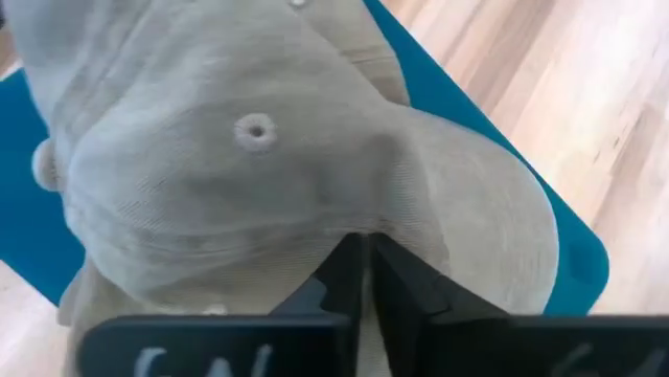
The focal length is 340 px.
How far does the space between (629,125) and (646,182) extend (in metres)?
0.05

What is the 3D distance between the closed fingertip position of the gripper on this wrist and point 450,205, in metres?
0.04

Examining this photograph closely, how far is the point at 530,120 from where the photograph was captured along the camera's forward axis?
25.3 cm

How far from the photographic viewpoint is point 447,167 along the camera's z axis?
137mm

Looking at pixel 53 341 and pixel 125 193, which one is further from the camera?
pixel 53 341

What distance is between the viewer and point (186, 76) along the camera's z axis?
0.09 m

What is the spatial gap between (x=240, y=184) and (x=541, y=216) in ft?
0.42

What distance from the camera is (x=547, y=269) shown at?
0.14m

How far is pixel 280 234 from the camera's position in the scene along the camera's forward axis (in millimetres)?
100

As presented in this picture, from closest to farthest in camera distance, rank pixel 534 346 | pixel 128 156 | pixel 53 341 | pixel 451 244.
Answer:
1. pixel 534 346
2. pixel 128 156
3. pixel 451 244
4. pixel 53 341

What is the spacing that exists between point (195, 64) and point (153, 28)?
18 millimetres

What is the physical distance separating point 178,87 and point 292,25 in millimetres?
37

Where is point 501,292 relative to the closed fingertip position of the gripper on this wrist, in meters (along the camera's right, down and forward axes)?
(0.055, 0.021, 0.023)

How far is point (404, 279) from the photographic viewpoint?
73 mm

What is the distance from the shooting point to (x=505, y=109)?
0.818 feet

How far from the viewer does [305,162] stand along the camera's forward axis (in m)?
0.10

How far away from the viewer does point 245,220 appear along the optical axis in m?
0.10

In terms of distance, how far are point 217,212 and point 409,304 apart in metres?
0.06

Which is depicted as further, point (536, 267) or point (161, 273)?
point (536, 267)

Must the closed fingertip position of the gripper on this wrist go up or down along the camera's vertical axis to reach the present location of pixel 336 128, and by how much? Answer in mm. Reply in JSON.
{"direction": "up", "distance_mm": 37}

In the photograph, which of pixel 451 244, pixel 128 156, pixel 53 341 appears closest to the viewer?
pixel 128 156

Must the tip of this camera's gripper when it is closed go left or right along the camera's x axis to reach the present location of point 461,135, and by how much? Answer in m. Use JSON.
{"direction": "right", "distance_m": 0.044}

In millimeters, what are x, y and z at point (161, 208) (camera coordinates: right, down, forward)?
(-46, 4, 89)

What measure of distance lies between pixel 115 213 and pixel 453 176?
11.6cm

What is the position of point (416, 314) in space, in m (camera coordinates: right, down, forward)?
(0.015, 0.023, 0.063)

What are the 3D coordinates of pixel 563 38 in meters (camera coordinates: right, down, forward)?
(0.181, -0.122, 0.267)
